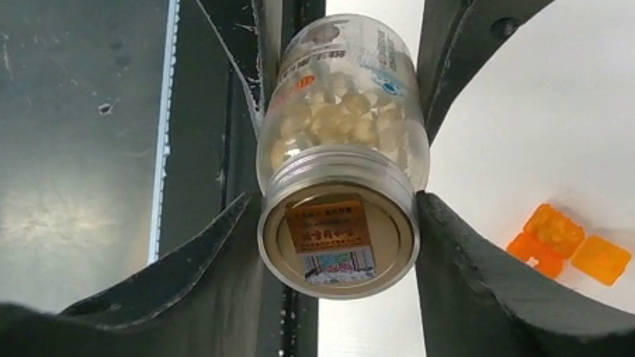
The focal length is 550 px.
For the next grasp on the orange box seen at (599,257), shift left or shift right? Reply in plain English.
Easy: right.
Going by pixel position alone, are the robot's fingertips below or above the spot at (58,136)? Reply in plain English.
The robot's fingertips appear below the spot at (58,136) in the picture.
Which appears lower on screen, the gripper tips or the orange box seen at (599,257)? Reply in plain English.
In the photo, the orange box seen at (599,257) appears lower than the gripper tips.
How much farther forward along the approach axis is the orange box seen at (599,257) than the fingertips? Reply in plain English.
The orange box seen at (599,257): 100 millimeters.
